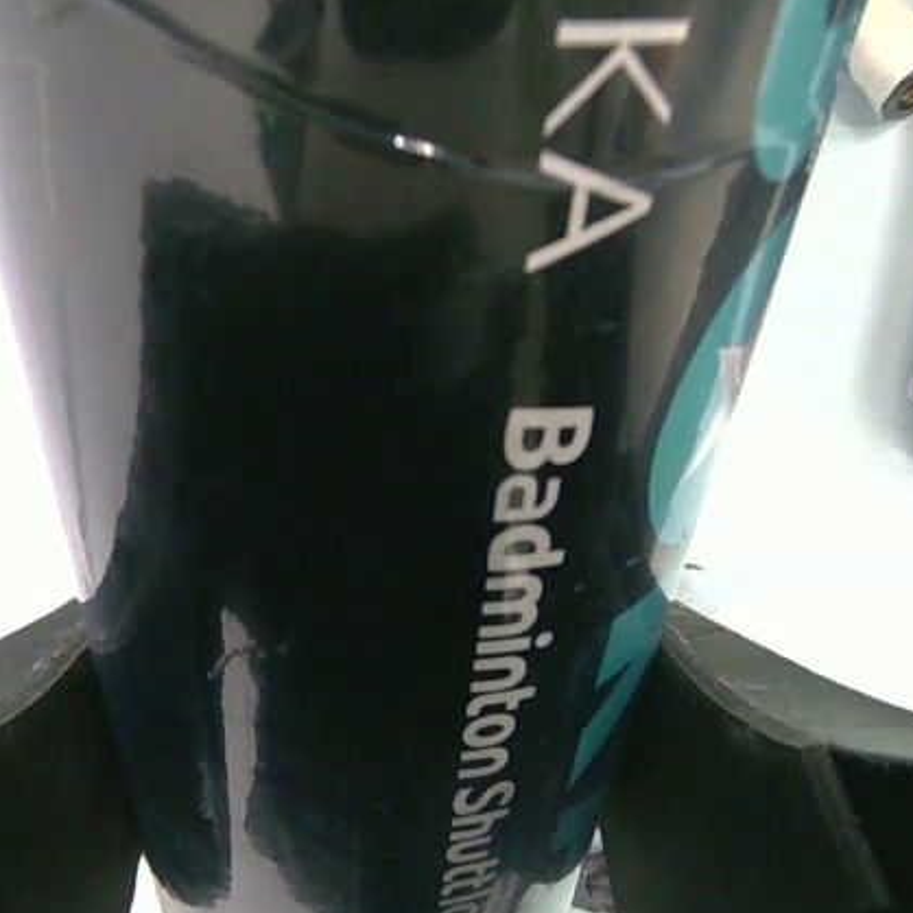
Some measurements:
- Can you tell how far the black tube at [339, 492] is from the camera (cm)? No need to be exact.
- 6 cm
